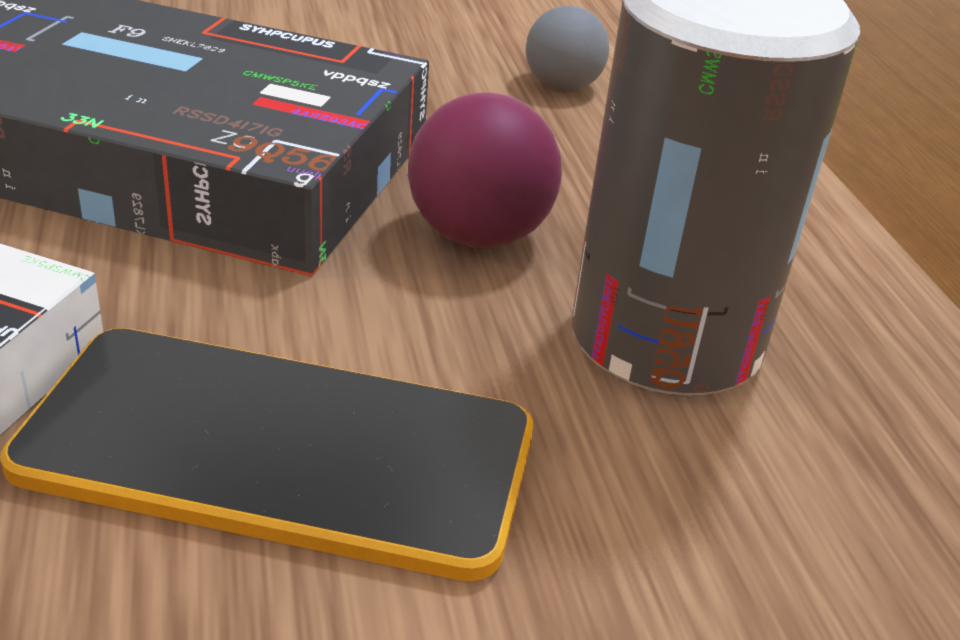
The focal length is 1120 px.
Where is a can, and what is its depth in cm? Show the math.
Pixel: (705, 184)
Edges: (595, 172), (808, 206)
Size in the image = sqrt((808 - 595)^2 + (206 - 172)^2) = 216 px
Actual size ≈ 6.3 cm
Distance = focal length * actual size / size in the image = 1120 * 6.3 / 216 = 32.7 cm
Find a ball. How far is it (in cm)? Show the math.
Pixel: (484, 170)
Edges: (485, 92), (485, 247)
Size in the image = 247 - 92 = 155 px
Actual size ≈ 5.5 cm
Distance = focal length * actual size / size in the image = 1120 * 5.5 / 155 = 39.7 cm
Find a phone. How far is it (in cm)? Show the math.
Pixel: (280, 452)
Edges: (43, 398), (516, 497)
Size in the image = sqrt((516 - 43)^2 + (497 - 398)^2) = 483 px
Actual size ≈ 14.0 cm
Distance = focal length * actual size / size in the image = 1120 * 14.0 / 483 = 32.5 cm
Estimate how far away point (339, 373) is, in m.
0.34
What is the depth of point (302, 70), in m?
0.45
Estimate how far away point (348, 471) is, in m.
0.31
